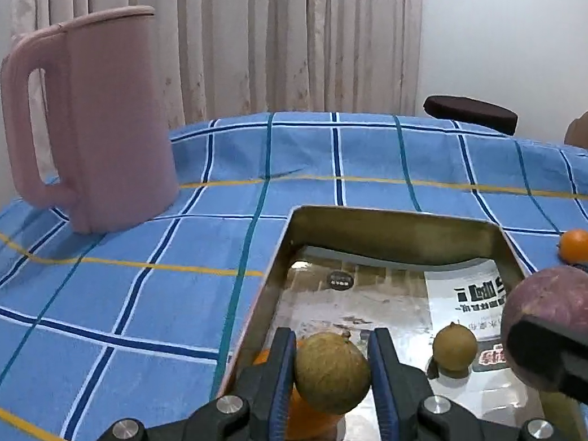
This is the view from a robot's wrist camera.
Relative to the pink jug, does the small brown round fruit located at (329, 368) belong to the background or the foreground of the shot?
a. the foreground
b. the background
a
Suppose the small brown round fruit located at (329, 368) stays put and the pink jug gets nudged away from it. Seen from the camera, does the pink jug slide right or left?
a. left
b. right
a
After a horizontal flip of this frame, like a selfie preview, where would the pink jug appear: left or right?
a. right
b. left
a
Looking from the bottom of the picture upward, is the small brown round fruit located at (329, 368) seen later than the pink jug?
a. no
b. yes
a
